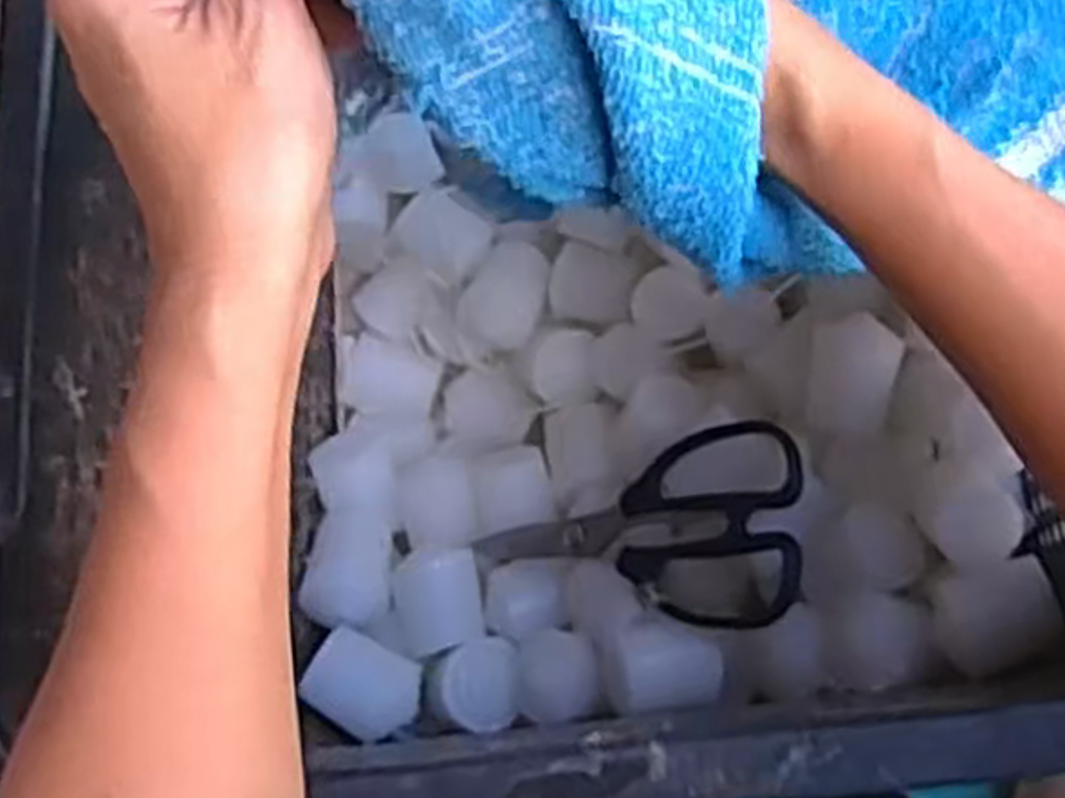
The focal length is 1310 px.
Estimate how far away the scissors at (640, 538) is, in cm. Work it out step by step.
Edge pixels: (476, 548), (802, 548)
Actual size across the line of sight ≈ 14.2 cm
Apparent size = 802 − 476 = 326 px
Depth = focal length × actual size / apparent size = 1310 × 14.2 / 326 = 57.1 cm
